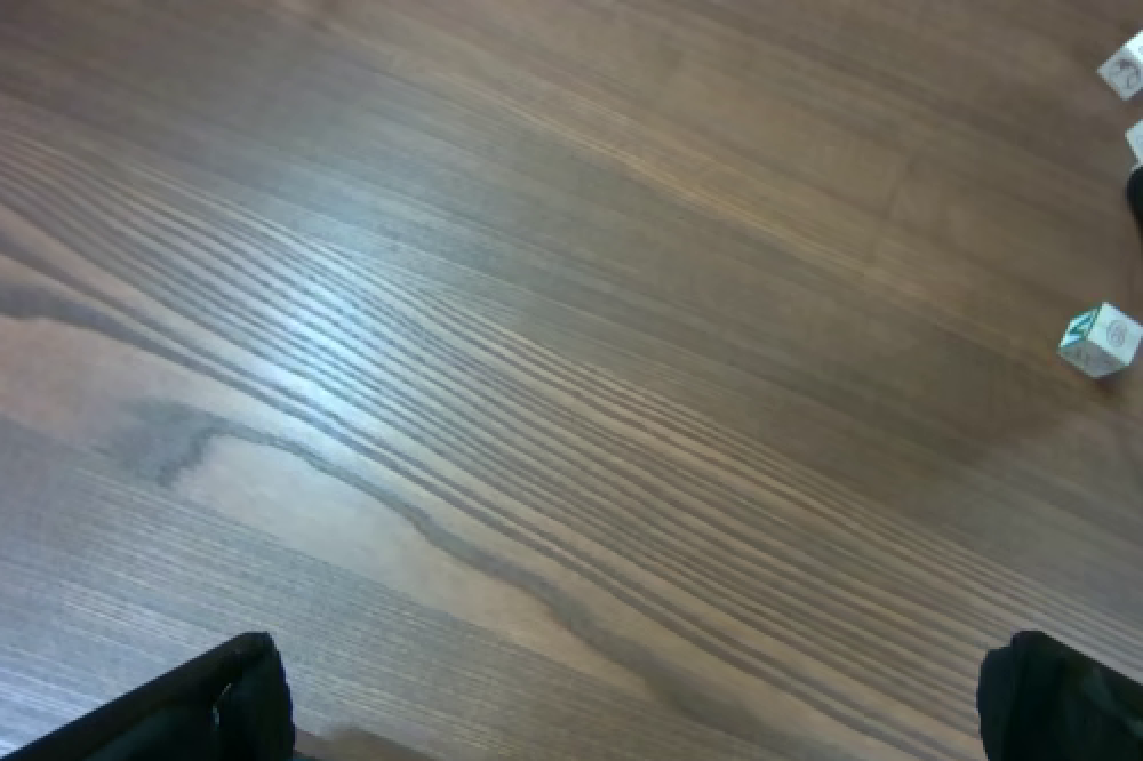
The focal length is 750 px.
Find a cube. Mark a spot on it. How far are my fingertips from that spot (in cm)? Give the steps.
Where the fingertips would meet: at (638, 675), depth: about 9.5 cm
Cube: at (1098, 341), depth: about 43.6 cm
Forward = object depth - fingertip depth = 43.6 - 9.5 = 34.1 cm
Right of the fingertips: about 26.8 cm
Down from the fingertips: about -7.6 cm
Total distance = sqrt(forward^2 + right^2 + down^2) = sqrt(34.1^2 + 26.8^2 + (-7.6)^2) = 44.0 cm
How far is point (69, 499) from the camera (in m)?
0.362
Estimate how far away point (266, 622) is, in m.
0.362
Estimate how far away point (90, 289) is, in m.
0.389
